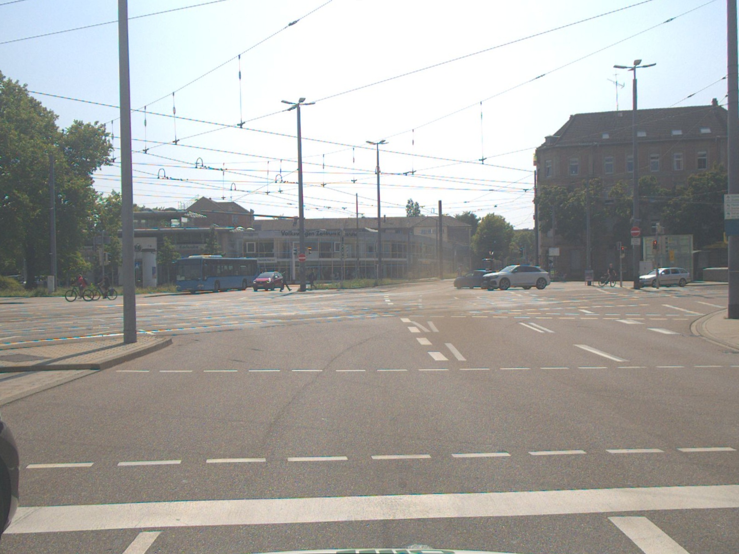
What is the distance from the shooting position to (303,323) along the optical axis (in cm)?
2174

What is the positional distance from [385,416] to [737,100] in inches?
810

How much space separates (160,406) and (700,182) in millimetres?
80289

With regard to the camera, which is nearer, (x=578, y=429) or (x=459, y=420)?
(x=578, y=429)

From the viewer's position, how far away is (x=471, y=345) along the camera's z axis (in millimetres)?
16298

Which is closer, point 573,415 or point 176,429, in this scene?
point 176,429

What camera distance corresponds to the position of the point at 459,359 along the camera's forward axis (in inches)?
543

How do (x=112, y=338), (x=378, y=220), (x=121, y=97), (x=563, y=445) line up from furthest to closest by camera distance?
(x=378, y=220) > (x=112, y=338) > (x=121, y=97) > (x=563, y=445)

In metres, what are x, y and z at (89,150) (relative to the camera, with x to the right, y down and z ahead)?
(-29.13, -12.55, 76.90)

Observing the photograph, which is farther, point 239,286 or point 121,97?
point 239,286

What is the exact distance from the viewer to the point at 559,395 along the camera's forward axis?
960cm

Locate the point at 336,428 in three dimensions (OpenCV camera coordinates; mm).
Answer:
(-324, 1440, 7431)

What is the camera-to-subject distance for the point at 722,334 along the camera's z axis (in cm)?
1887

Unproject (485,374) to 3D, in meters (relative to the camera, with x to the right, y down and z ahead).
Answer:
(1.81, 1.46, 11.73)

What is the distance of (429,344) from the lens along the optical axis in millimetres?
16475

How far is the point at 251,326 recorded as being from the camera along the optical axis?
68.9 feet

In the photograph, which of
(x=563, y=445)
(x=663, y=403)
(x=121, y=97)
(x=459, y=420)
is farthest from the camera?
(x=121, y=97)

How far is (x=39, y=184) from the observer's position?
66.0 meters

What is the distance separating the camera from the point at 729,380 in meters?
11.1

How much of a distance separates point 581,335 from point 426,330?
3948 millimetres

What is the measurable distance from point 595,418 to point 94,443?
201 inches

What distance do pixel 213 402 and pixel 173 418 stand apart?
3.88ft

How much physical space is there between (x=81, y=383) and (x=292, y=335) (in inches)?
326
